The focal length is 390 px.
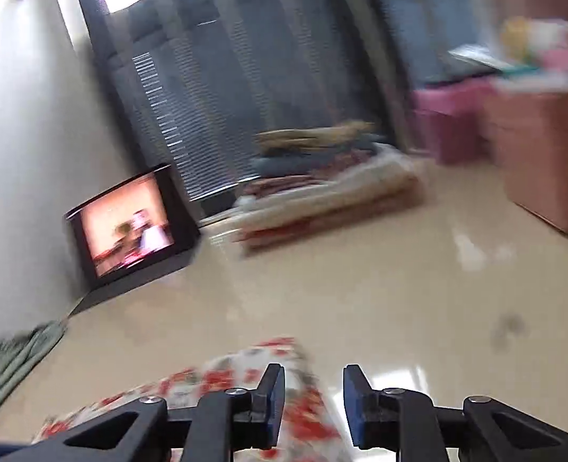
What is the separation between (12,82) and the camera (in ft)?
2.440

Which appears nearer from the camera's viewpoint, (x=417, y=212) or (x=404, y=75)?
(x=417, y=212)

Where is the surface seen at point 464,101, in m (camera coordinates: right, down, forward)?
(0.268, -0.204, 0.533)

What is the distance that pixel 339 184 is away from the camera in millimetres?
542

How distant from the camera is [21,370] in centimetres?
48.3

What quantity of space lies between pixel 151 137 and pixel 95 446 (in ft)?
3.275

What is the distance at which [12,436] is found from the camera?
1.070ft

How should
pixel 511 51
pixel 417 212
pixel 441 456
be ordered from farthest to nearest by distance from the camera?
pixel 417 212, pixel 511 51, pixel 441 456

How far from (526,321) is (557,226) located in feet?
0.454

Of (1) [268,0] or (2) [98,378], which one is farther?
(1) [268,0]

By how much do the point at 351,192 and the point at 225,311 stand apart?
0.776 feet

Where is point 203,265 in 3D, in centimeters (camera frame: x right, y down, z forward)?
(-13.1, 5.4, 63.4)

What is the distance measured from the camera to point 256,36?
32.70 inches

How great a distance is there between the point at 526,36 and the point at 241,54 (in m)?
0.639

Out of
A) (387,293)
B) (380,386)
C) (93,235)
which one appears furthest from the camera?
(93,235)

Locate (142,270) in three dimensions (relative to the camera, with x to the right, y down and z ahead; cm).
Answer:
(-28.8, 7.5, 76.3)

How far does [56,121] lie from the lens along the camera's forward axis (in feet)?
2.888

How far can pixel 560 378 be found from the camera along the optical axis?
169 millimetres

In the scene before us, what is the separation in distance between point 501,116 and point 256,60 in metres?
0.620

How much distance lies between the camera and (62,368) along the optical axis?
45.6 centimetres

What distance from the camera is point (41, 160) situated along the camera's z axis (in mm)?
809

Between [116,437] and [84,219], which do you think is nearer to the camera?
[116,437]

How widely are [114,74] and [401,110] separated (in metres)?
0.741
